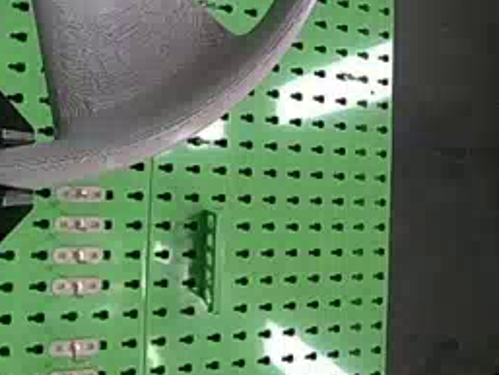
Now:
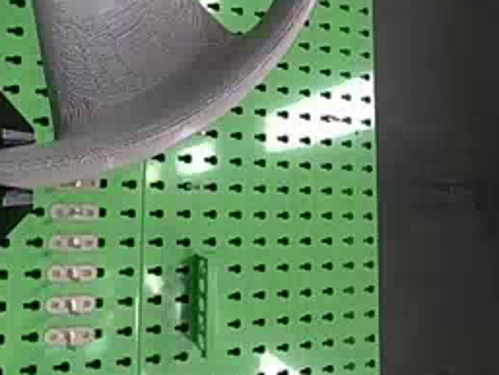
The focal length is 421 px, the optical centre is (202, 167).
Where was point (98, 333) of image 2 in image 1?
[105, 285]
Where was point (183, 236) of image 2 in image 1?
[192, 191]
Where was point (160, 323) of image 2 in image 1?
[167, 277]
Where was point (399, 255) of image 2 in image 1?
[410, 220]
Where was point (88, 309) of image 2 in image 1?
[95, 261]
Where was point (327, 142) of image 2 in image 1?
[341, 102]
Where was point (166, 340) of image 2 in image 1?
[173, 294]
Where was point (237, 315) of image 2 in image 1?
[245, 273]
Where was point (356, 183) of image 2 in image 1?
[370, 144]
